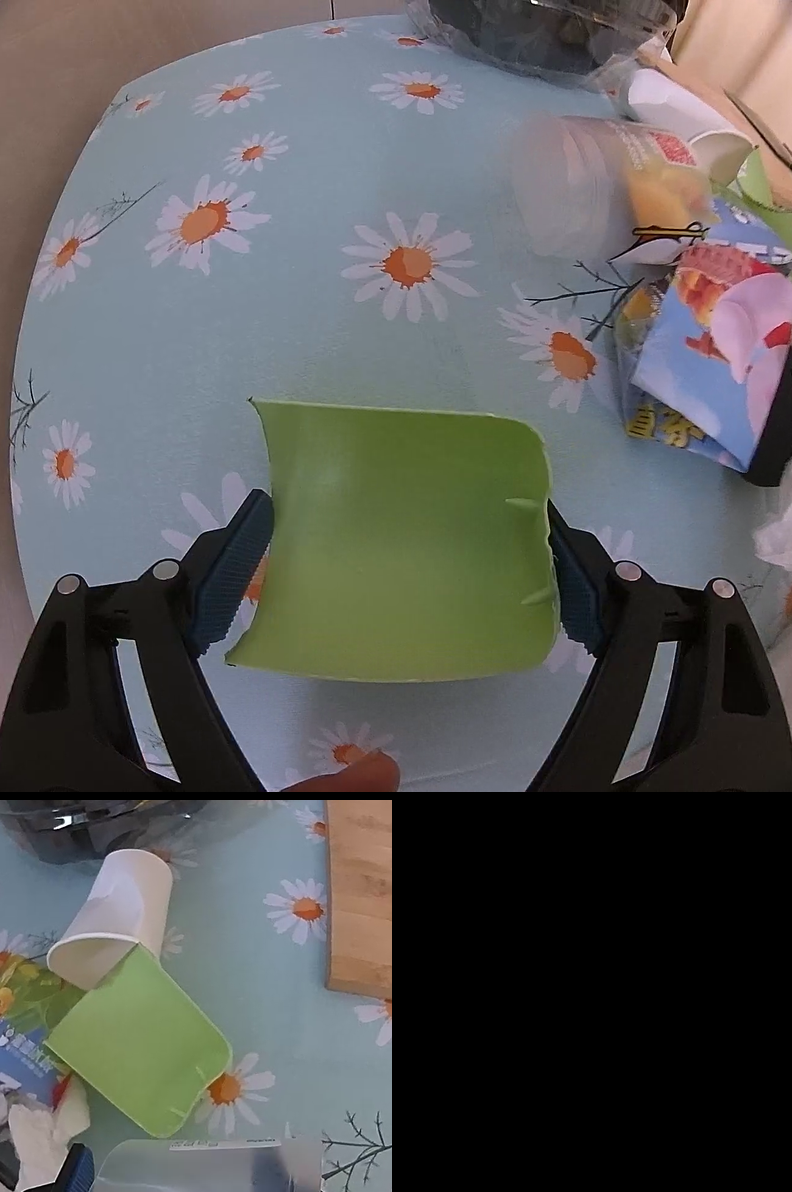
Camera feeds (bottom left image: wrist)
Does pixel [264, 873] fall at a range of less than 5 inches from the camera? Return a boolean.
false

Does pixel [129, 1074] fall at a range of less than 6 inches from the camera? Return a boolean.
false

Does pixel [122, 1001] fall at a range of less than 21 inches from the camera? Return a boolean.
true

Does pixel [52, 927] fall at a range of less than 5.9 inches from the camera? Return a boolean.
false

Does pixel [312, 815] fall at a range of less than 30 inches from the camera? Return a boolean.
true

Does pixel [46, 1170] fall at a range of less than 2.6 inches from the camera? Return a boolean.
false

